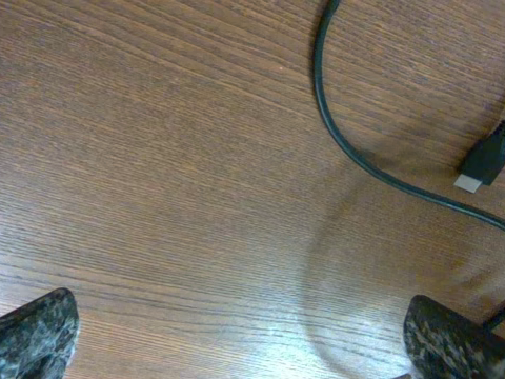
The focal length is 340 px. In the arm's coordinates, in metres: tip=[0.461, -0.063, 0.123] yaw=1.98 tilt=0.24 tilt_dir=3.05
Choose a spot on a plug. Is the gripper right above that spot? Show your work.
Plug: at (486, 158)
Spot straight below the gripper: (223, 193)
Offset right in the image ≈ 0.177 m
Offset up in the image ≈ 0.023 m
Image right, in the arm's axes = (cos(yaw), sin(yaw)) = (cos(1.98), sin(1.98)) = (-0.398, 0.917)
Image up, in the arm's axes = (-sin(yaw), cos(yaw)) = (-0.917, -0.398)
Move = offset right * image right + offset up * image up = 0.177 * (-0.398, 0.917) + 0.023 * (-0.917, -0.398) = (-0.092, 0.153) m
New position = tip + move = (0.461, -0.063) + (-0.092, 0.153) = (0.369, 0.090) m
Distance to move = sqrt((-0.092)^2 + 0.153^2) = 0.179 m
Lined up (within 0.02 m)? 0.179 >= 0.02, so no
